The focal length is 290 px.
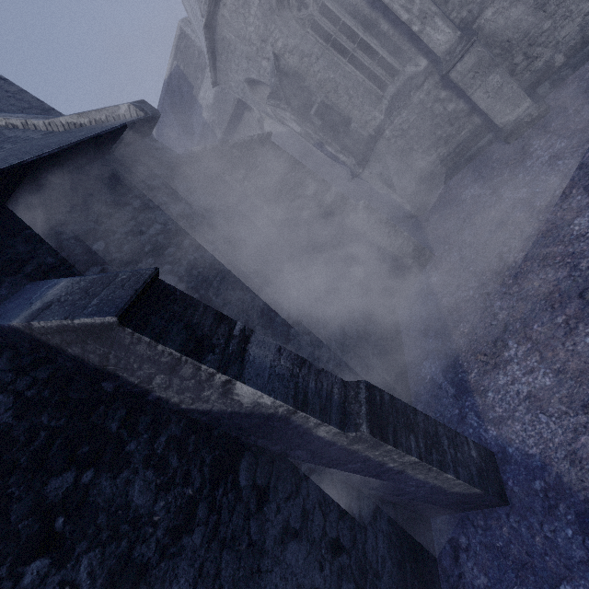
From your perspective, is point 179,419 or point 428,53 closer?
point 179,419

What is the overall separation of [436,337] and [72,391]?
5.85 meters

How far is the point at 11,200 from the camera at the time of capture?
12.1 ft

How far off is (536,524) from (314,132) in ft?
28.6

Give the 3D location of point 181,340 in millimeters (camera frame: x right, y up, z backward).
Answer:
(-1003, -414, -2621)

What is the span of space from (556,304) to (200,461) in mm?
5149

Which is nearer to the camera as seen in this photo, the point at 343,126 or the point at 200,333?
the point at 200,333

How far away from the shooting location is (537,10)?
20.0 feet

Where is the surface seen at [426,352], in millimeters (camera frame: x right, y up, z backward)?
(2652, -1174, -5914)

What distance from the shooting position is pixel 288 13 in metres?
7.35

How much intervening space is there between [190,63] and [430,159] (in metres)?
12.9

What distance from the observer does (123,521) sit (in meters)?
2.53

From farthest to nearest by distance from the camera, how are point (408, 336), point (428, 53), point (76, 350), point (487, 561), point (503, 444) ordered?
point (428, 53)
point (408, 336)
point (503, 444)
point (487, 561)
point (76, 350)

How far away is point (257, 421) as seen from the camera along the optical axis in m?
3.12

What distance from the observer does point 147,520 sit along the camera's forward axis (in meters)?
2.61

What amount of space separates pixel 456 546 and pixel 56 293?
5562 mm

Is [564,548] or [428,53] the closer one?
[564,548]

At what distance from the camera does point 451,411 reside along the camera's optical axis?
4797 mm

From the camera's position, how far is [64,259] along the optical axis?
11.9 feet

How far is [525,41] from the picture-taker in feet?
21.3

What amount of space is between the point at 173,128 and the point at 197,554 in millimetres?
18847

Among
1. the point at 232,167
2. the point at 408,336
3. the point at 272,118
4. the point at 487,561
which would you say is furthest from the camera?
the point at 272,118

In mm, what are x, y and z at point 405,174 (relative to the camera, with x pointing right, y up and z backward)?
(3333, 3610, -8852)
